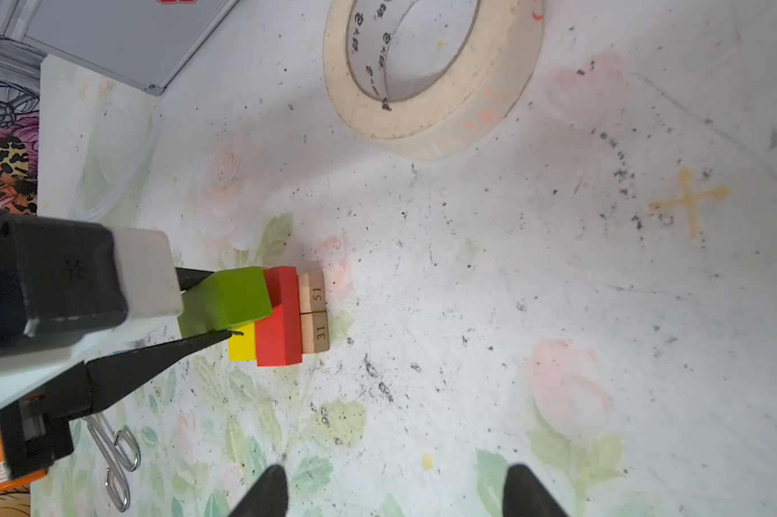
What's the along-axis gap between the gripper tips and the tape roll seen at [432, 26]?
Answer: about 199 mm
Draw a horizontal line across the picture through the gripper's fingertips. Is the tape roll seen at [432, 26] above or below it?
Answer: above
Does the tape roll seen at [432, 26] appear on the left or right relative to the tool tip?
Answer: right
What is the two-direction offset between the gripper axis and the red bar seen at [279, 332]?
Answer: 73 mm left, then 57 mm down
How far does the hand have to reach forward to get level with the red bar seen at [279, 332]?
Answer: about 141 mm
